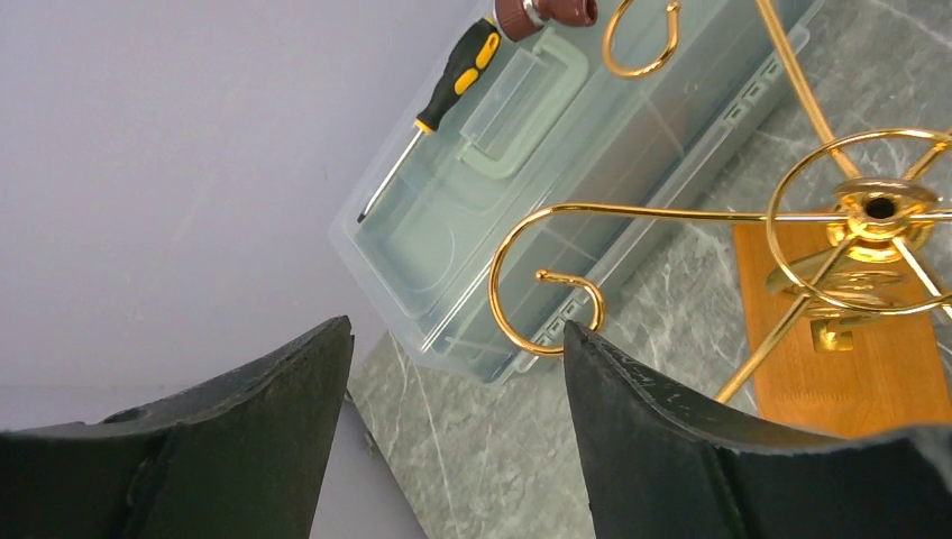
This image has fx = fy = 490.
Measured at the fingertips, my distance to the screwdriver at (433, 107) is 29.6cm.
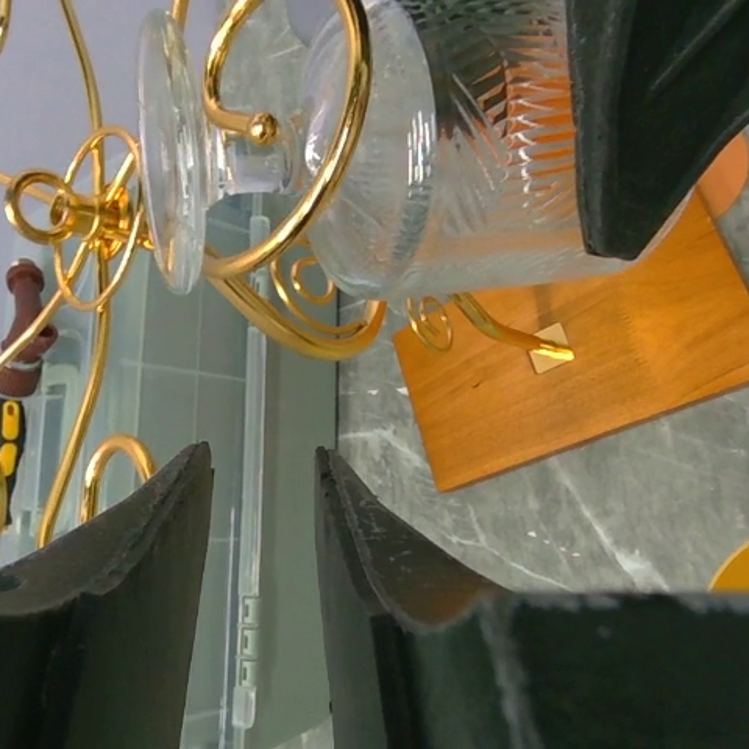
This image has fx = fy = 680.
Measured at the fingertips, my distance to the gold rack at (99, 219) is 10.6cm.
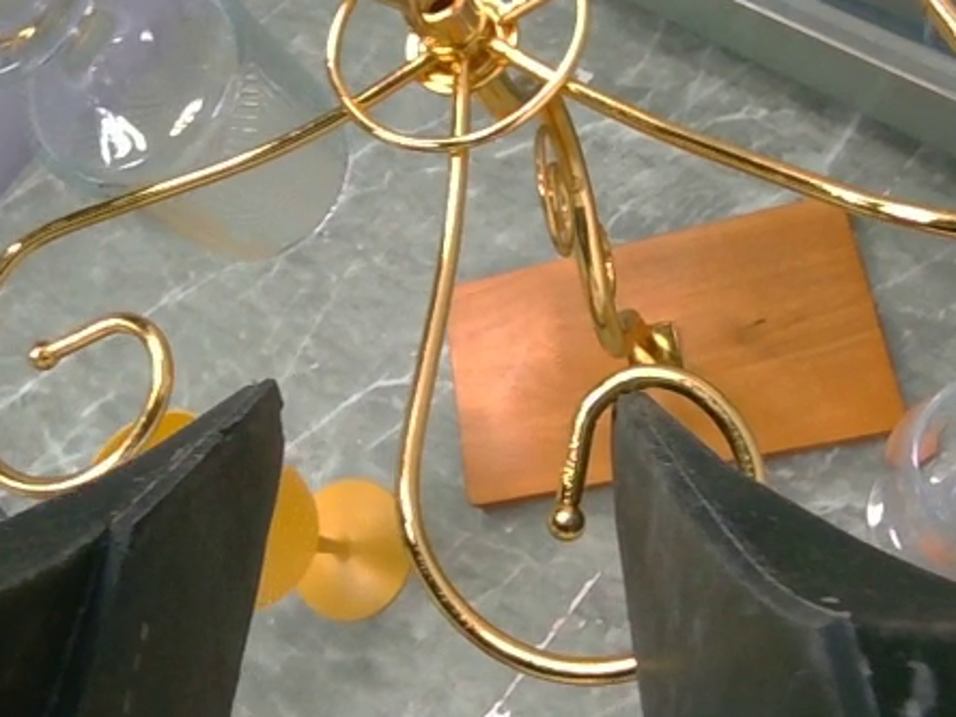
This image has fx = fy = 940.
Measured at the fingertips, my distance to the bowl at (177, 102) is 12.5cm.
